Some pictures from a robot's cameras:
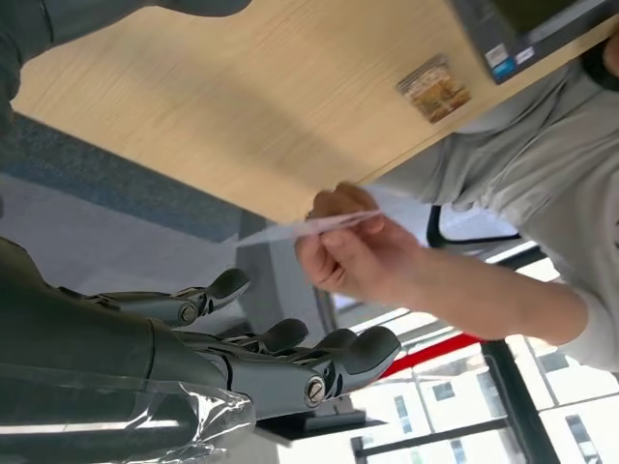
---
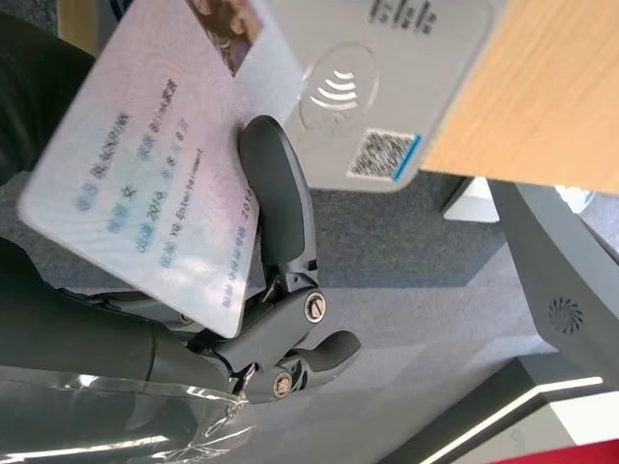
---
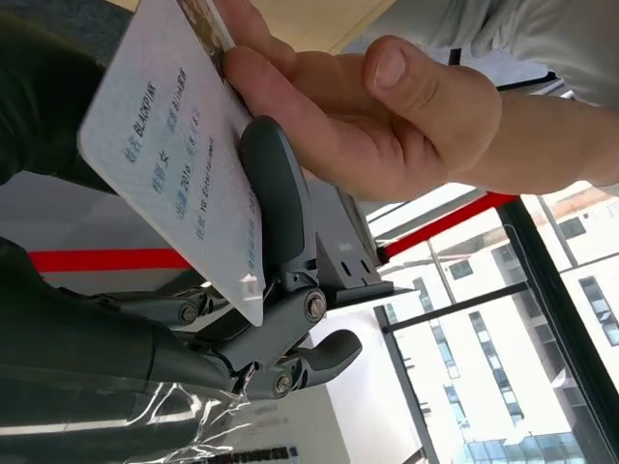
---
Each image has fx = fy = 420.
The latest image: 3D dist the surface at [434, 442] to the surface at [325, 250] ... 3606 mm
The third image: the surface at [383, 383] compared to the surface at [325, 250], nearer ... The surface at [325, 250]
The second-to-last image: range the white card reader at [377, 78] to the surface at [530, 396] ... 3537 mm
